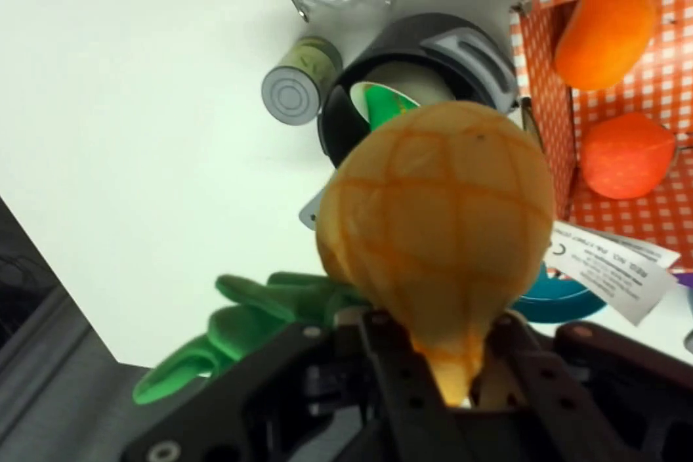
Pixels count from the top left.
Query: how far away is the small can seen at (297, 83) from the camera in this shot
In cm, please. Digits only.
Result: 32.2
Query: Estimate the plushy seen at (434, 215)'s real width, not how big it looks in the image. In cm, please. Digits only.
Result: 6.2
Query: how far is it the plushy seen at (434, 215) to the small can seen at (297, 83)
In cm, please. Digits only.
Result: 22.4
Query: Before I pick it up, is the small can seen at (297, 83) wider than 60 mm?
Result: No.
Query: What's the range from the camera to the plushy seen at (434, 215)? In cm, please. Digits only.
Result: 12.6
